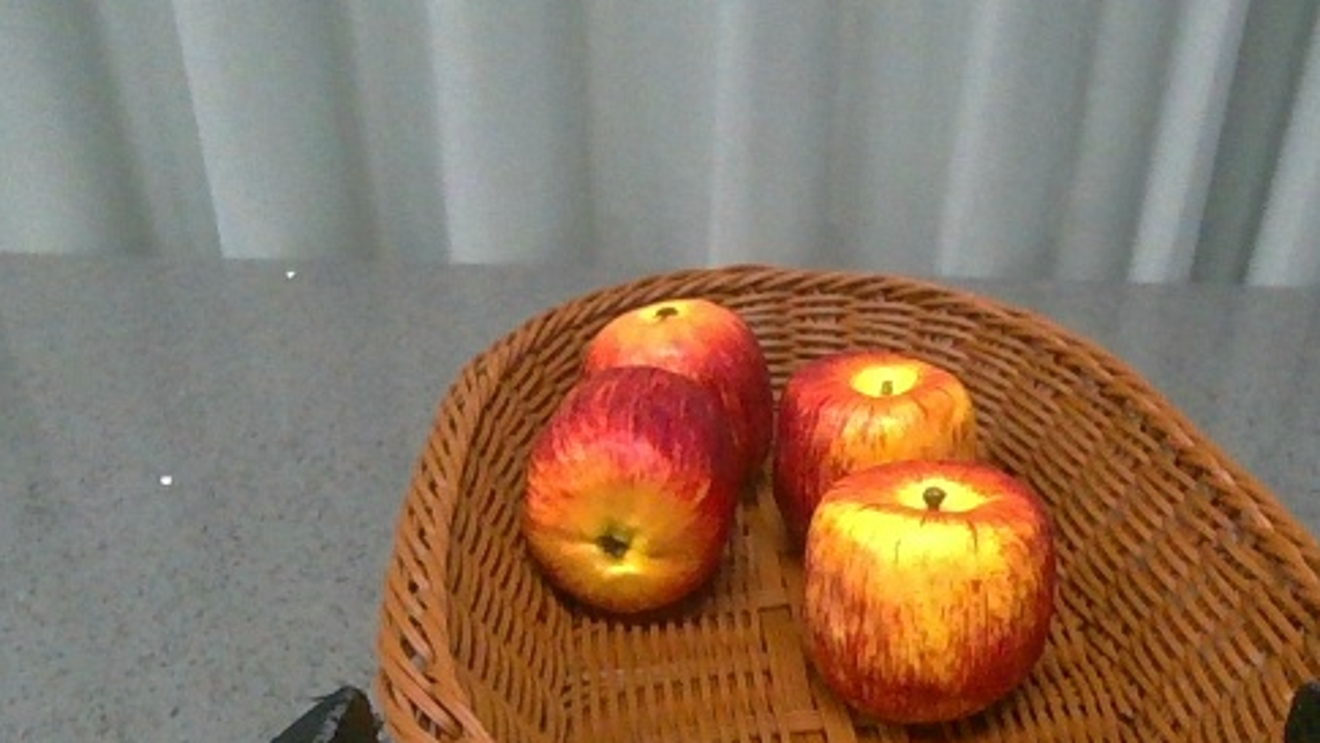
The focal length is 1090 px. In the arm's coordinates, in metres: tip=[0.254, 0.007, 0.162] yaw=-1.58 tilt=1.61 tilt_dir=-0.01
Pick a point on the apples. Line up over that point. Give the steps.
Apples: at (926, 594)
Going straight down, the gripper lands: below the picture
Offset right in the picture ≈ 0.044 m
Offset up in the picture ≈ 0.138 m
Picture right, in the arm's axes = (cos(yaw), sin(yaw)) = (cos(-1.58), sin(-1.58)) = (-0.009, -1.000)
Picture up, in the arm's axes = (-sin(yaw), cos(yaw)) = (1.000, -0.009)
Move = offset right * picture right + offset up * picture up = 0.044 * (-0.009, -1.000) + 0.138 * (1.000, -0.009) = (0.138, -0.045) m
Goal = tip + move = (0.254, 0.007) + (0.138, -0.045) = (0.392, -0.038) m
Length of the move = sqrt(0.138^2 + (-0.045)^2) = 0.145 m
Already lined up (within 0.02 m)? 0.145 >= 0.02, so no
